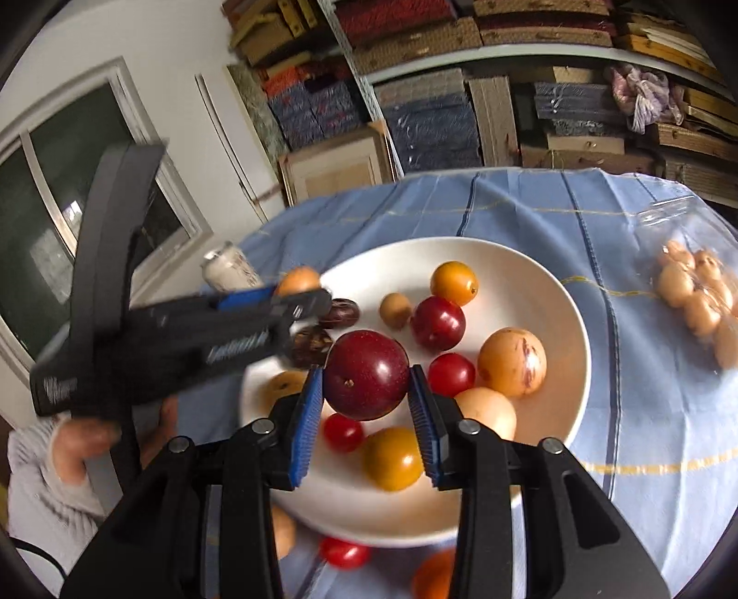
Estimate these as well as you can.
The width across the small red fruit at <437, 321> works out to 3.9 cm.
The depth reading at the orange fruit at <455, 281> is 20.8 cm.
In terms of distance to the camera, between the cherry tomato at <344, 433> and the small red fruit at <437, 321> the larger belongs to the small red fruit.
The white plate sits 13.6 cm from the camera.
